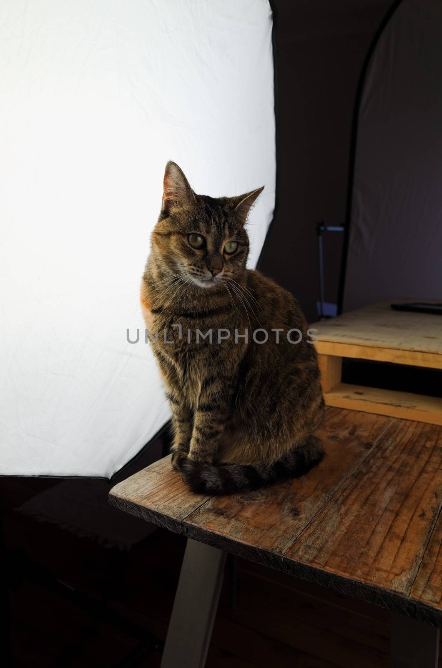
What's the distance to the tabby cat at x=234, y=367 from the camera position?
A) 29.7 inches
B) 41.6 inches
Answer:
A)
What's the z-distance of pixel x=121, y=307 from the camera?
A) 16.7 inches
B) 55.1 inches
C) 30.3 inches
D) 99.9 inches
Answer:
C)
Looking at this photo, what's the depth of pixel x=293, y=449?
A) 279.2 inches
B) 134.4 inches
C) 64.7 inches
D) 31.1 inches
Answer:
D)
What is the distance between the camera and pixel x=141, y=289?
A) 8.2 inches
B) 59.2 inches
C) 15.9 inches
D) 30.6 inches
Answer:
D)
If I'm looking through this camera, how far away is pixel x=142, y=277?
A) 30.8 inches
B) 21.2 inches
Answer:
A)
